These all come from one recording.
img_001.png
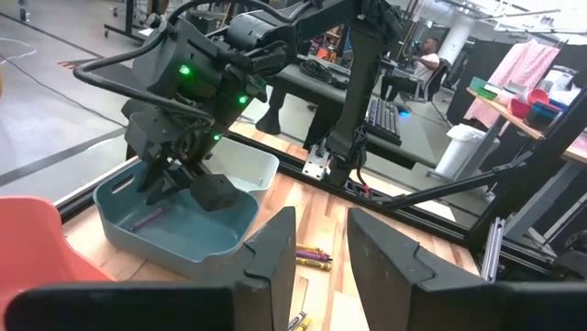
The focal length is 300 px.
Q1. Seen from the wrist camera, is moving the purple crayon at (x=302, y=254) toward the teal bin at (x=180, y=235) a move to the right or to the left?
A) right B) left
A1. B

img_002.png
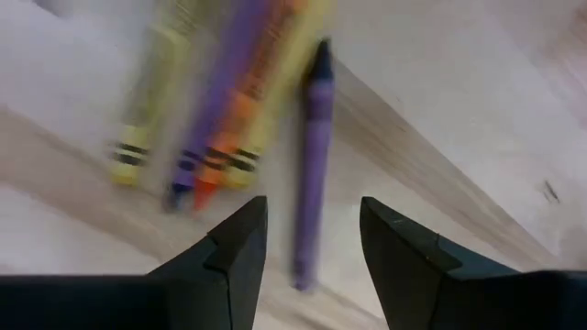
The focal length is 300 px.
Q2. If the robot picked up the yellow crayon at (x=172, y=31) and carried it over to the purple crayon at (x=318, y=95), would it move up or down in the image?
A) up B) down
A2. B

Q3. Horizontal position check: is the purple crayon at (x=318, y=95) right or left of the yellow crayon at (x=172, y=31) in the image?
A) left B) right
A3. B

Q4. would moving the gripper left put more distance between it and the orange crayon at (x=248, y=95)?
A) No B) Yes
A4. A

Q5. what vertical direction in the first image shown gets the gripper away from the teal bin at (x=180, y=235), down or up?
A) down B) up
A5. B

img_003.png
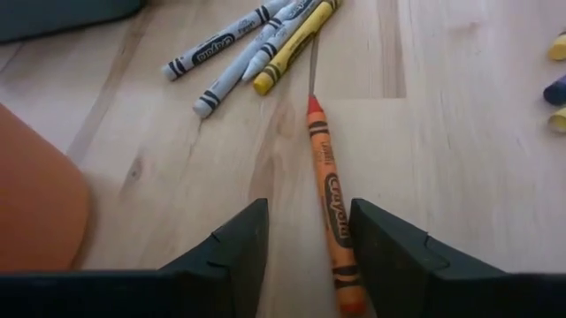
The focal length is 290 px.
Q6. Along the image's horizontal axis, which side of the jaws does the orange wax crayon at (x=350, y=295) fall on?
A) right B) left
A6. A

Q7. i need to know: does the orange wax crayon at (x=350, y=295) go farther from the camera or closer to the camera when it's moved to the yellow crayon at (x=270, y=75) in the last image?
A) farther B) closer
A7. A

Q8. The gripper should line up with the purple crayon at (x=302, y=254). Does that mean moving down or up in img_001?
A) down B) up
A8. A

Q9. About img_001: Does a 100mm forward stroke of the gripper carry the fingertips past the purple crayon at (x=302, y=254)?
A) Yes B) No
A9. B

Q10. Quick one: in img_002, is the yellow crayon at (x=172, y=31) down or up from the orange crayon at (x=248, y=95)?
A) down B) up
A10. B

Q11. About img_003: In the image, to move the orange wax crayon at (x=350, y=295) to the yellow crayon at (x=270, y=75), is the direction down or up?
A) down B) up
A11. B

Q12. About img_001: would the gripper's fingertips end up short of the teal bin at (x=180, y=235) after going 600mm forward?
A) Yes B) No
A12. B

